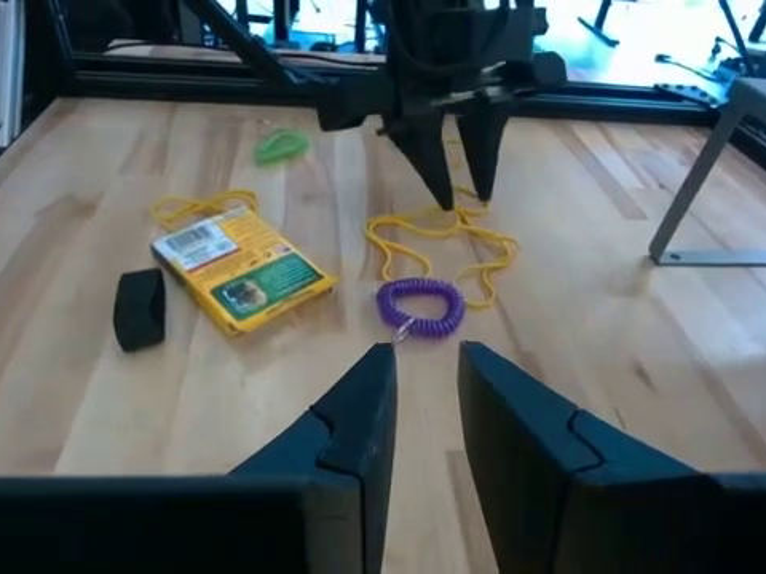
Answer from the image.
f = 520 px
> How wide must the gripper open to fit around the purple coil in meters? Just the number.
0.054
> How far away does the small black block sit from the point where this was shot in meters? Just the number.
0.293
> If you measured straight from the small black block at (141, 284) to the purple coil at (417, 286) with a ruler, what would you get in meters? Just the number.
0.165
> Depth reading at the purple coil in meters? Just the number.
0.337
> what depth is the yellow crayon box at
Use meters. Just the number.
0.323
